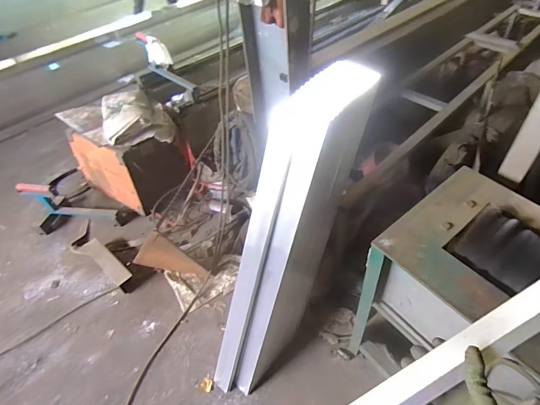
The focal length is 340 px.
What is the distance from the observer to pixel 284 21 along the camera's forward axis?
1054 mm

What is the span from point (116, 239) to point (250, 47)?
4.104 feet

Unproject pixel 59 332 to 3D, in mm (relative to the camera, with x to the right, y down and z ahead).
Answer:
(-908, 564, 1601)

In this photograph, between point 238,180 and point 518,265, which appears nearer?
point 518,265

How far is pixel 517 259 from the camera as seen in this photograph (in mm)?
829

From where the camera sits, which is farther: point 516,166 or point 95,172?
point 95,172

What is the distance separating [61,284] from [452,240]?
5.766ft

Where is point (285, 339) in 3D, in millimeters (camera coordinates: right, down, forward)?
(72, 561, 1403)

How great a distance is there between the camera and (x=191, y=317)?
1584 mm

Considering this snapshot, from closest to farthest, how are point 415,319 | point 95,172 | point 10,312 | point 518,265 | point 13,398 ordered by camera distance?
point 518,265 < point 415,319 < point 13,398 < point 10,312 < point 95,172

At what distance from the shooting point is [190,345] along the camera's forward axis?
1.51 metres

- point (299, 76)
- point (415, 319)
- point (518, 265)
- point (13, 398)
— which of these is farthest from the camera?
point (13, 398)

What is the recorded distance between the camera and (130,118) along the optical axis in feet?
5.55

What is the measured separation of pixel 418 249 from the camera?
86.4 centimetres

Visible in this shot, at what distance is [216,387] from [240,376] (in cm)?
13.3

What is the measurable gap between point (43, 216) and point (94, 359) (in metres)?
0.83

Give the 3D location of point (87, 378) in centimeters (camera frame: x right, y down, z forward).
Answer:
(-72.5, 70.7, 147.5)

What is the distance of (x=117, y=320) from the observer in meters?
1.60

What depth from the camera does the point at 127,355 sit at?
151.0cm

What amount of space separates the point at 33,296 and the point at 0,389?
38.7cm

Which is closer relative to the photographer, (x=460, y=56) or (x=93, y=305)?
(x=93, y=305)

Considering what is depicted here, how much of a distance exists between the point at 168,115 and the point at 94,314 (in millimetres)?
1020

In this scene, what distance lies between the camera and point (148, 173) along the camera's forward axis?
1775 mm
